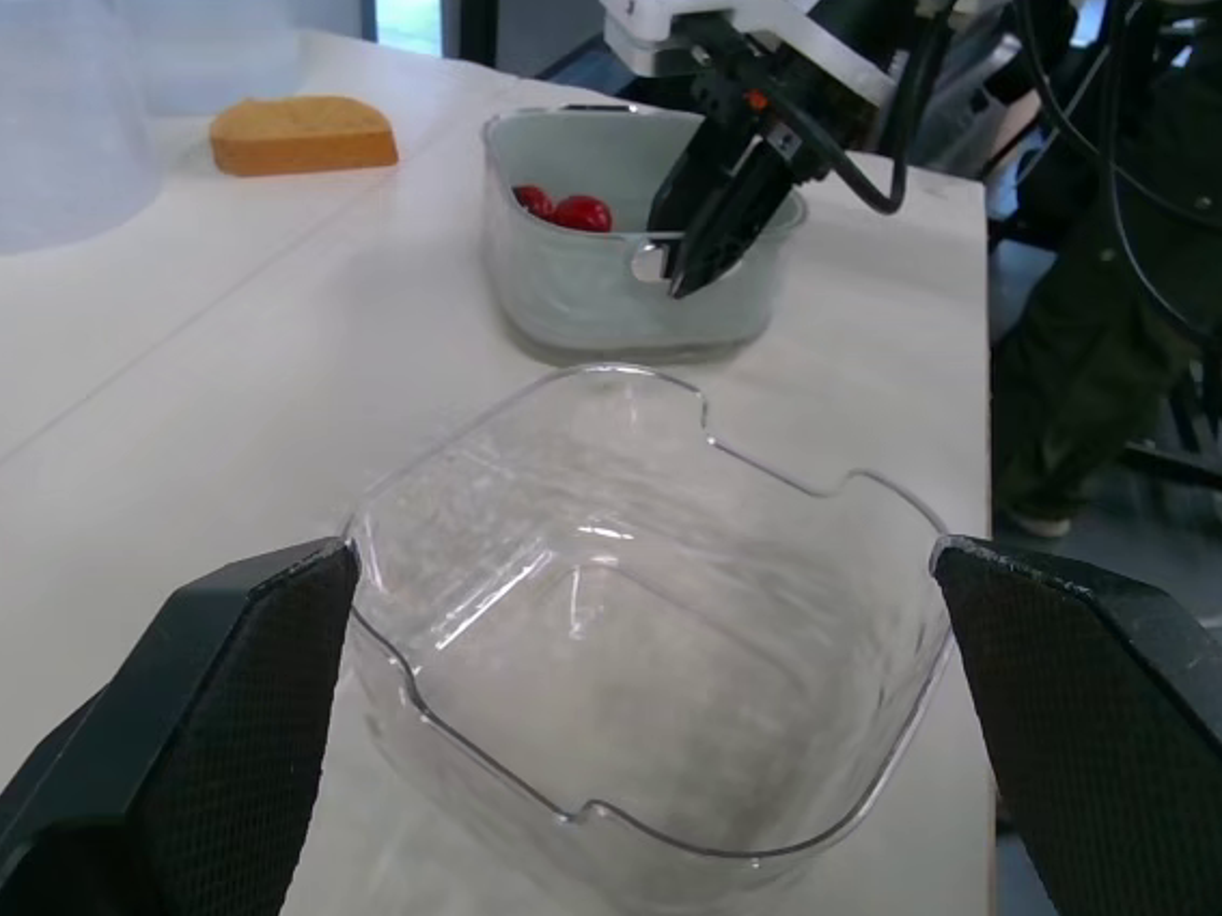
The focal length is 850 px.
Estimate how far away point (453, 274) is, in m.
0.475
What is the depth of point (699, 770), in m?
0.270
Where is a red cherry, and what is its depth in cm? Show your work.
Position in the image: (580, 210)
Opposite edges: (556, 208), (611, 217)
Size in the image = sqrt((611 - 556)^2 + (217 - 208)^2) = 56 px
True size ≈ 3.0 cm
Depth = focal length * true size / size in the image = 850 * 3.0 / 56 = 45.5 cm
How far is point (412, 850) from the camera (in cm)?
24.0
